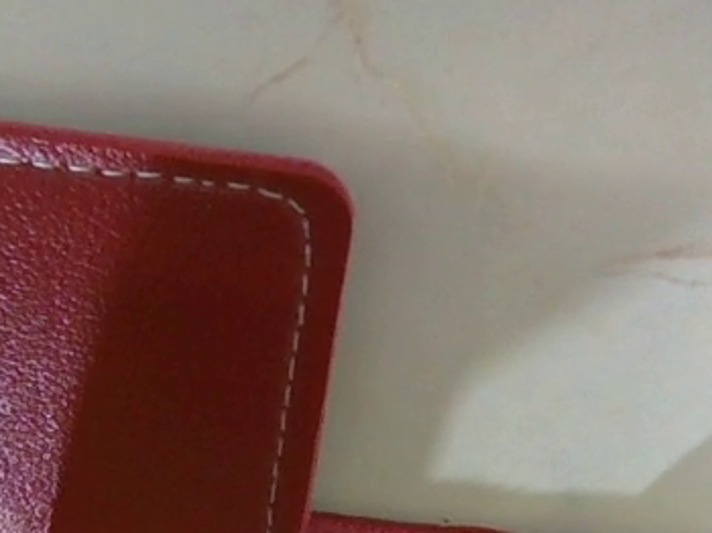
the depth at the spot at 82,332? Answer in centimeters. Format: JSON
Answer: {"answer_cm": 7.6}
the depth at the spot at 501,259? Answer in centimeters. Format: JSON
Answer: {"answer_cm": 7.9}
the depth at the spot at 395,169? Answer in centimeters. Format: JSON
Answer: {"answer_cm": 7.5}
the depth at the spot at 479,373? Answer in centimeters. Format: JSON
Answer: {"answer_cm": 8.3}
